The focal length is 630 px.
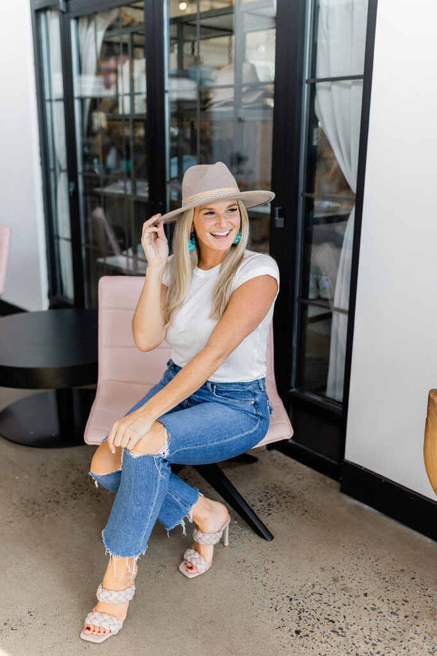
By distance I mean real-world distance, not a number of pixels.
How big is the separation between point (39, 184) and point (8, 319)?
1.68 metres

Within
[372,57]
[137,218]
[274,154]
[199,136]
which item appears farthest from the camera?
[137,218]

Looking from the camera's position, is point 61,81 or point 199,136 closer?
point 199,136

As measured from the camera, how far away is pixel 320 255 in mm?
2588

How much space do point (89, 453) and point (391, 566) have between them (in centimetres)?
140

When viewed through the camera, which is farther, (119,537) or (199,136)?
(199,136)

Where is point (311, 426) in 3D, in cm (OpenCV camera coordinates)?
(40, 42, 271)

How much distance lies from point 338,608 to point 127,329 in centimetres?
126

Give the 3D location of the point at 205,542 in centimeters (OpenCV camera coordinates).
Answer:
(-4, 69, 204)

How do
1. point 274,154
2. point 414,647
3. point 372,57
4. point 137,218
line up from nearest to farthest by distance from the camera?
point 414,647 < point 372,57 < point 274,154 < point 137,218

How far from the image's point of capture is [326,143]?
2.47 metres

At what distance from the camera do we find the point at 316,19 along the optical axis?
7.93 feet

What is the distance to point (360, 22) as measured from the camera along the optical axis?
225cm

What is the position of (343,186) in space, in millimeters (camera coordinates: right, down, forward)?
(483, -543, 2426)

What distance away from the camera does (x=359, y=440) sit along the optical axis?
2.42 metres

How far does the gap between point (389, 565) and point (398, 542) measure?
0.14 metres

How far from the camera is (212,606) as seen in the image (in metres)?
1.90

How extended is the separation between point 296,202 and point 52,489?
1.53 meters

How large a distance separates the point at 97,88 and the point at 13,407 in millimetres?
1999

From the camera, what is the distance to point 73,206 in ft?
13.9

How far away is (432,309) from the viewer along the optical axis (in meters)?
2.07

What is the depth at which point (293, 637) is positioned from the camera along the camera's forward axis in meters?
1.78

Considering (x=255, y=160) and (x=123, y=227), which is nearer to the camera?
(x=255, y=160)
